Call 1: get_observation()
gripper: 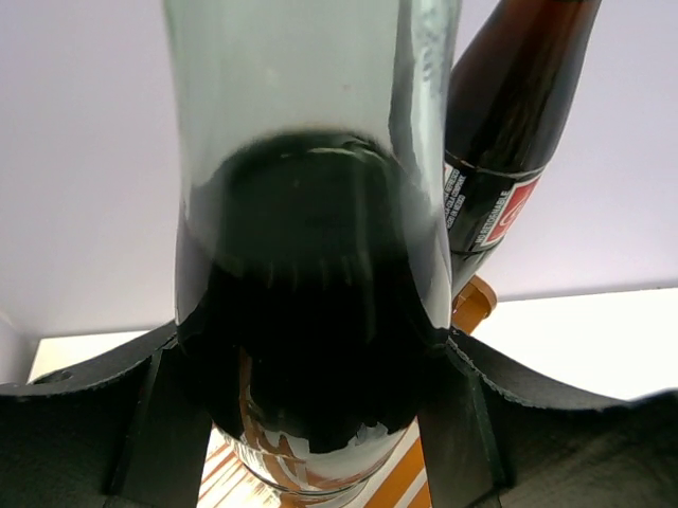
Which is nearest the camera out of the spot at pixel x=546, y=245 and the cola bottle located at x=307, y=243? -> the cola bottle located at x=307, y=243
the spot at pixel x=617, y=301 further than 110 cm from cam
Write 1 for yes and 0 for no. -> 0
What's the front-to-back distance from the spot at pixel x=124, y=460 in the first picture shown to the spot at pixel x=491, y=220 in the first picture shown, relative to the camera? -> 12.9 cm
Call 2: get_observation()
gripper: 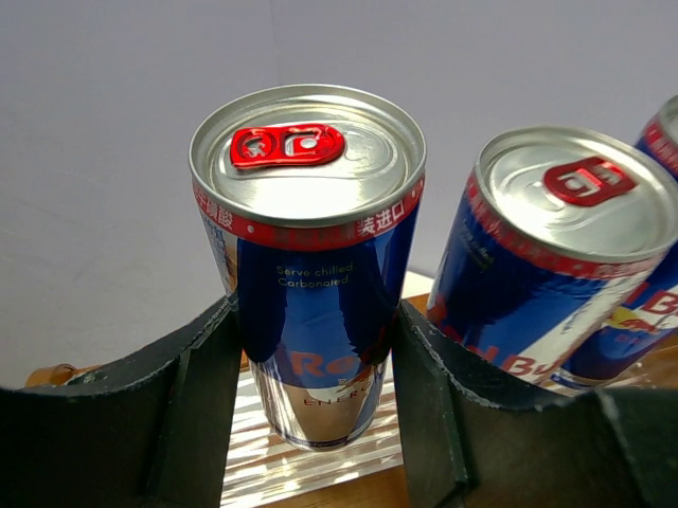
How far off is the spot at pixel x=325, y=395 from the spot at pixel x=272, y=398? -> 2.2 cm
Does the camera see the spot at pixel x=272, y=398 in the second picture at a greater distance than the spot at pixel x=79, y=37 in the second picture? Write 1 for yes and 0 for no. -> 0
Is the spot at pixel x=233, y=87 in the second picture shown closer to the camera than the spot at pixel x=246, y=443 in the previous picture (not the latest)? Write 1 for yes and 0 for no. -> 0
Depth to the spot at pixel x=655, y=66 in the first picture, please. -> 38.0 cm
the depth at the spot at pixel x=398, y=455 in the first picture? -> 39.6 cm
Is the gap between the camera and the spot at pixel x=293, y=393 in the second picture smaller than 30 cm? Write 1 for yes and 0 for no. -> 1
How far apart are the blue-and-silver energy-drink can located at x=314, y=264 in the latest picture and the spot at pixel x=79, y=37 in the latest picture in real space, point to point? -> 26.9 cm
